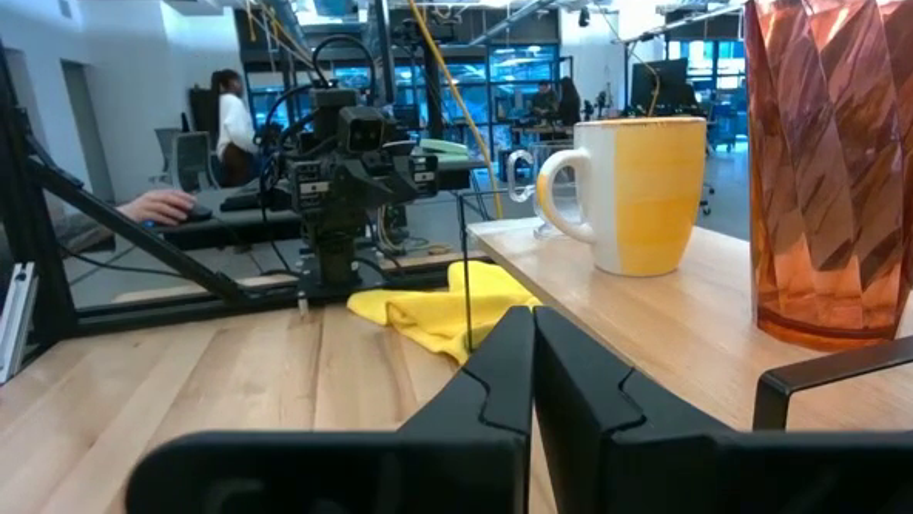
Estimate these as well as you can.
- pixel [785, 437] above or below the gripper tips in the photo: below
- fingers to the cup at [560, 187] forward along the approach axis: 247 millimeters
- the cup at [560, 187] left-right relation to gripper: right
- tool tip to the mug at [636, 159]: 219 millimeters
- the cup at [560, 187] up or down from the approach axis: down
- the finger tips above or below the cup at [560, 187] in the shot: below
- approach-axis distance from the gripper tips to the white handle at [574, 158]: 227 millimeters
